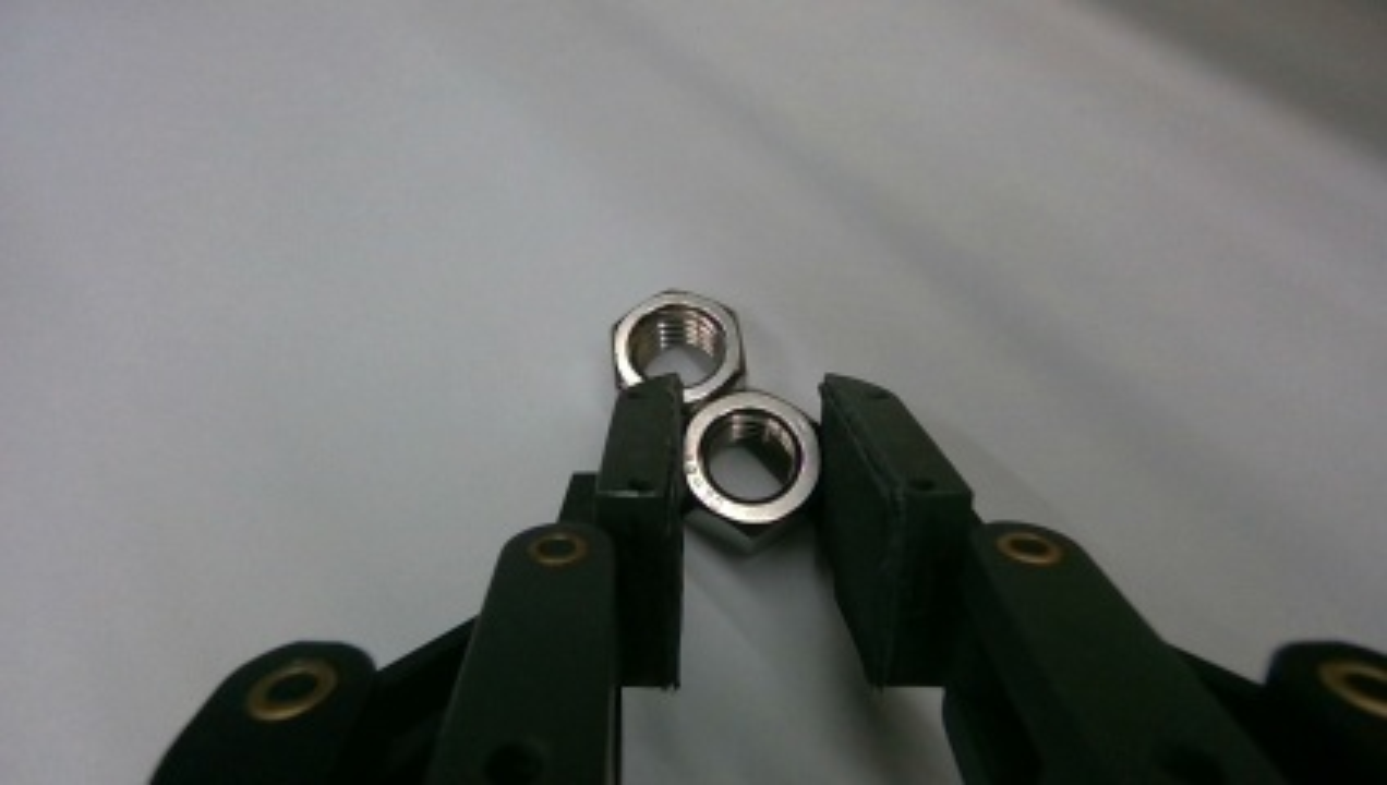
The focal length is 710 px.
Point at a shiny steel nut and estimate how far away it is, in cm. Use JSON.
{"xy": [675, 318], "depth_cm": 10.3}
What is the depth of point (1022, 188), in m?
0.137
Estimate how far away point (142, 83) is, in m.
0.160
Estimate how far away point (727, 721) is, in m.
0.096
